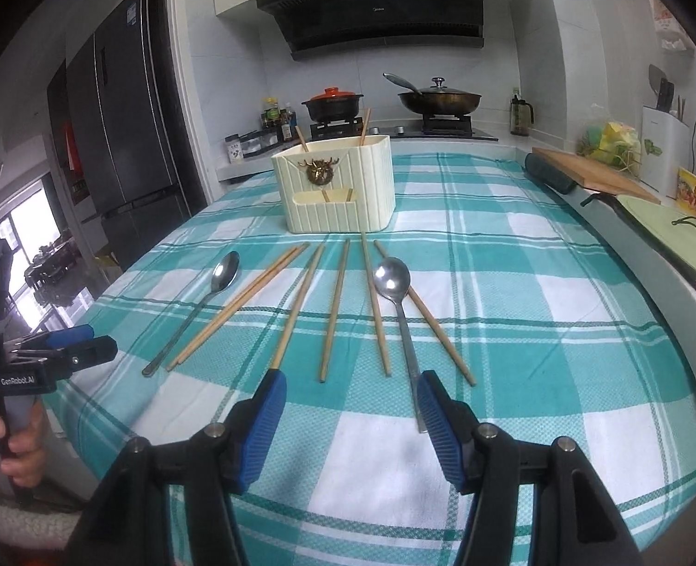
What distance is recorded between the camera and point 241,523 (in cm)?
11.2

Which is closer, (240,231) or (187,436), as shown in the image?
(187,436)

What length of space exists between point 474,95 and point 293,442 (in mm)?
1112

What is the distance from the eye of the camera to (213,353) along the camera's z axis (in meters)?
0.240

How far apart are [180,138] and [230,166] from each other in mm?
238

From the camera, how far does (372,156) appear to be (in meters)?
0.339

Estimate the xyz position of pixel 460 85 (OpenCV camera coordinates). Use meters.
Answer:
(0.521, -0.939, 1.023)

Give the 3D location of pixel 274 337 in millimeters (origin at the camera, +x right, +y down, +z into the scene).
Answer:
(-67, 49, 249)

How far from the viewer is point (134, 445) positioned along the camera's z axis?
58mm

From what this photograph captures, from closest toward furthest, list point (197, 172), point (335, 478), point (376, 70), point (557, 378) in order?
point (335, 478) < point (557, 378) < point (197, 172) < point (376, 70)

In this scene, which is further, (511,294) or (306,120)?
(306,120)

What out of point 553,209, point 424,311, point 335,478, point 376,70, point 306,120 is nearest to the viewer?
point 335,478

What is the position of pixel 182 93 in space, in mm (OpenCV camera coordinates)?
(-574, -671, 698)

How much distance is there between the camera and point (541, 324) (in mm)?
211

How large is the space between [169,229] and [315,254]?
1055mm

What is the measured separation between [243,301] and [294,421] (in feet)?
0.539

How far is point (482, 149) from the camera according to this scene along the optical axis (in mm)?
707

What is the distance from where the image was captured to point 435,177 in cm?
60.3

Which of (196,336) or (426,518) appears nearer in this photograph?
(426,518)

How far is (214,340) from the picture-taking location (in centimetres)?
25.7

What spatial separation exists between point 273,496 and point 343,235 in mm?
336

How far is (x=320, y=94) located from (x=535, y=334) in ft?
4.720

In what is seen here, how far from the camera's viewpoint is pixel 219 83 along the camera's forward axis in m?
0.853
